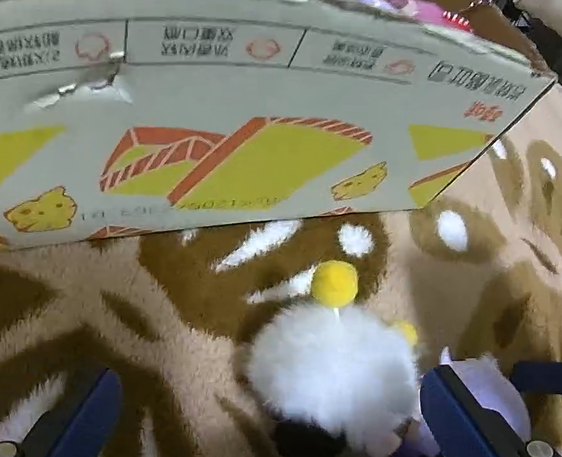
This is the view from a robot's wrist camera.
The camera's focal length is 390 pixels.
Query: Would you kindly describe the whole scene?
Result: A fluffy white item with yellow pom-poms sits on a beige and brown patterned, plush fabric, with a pale purple object beside it. Behind them is a light-coloured cardboard box printed with yellow and orange designs and upside-down Chinese text. Dark gripper fingers reach in from the lower corners.
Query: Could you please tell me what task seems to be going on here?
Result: Possibly picking up a fluffy toy
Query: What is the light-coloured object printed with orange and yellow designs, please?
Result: A cardboard box
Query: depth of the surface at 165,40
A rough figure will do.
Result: 77mm
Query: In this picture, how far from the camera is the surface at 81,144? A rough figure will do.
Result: 97mm
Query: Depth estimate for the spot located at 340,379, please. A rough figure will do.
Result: 114mm
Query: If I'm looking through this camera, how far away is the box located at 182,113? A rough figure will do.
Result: 100mm
